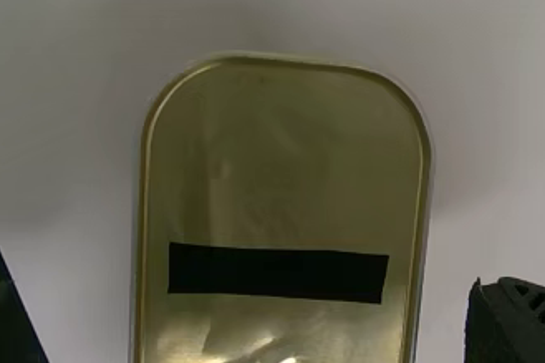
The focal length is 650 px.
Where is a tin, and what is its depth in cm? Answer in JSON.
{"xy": [284, 183], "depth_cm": 12.8}
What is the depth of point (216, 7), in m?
0.165
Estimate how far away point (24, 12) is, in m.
0.164
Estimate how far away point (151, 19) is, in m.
0.165
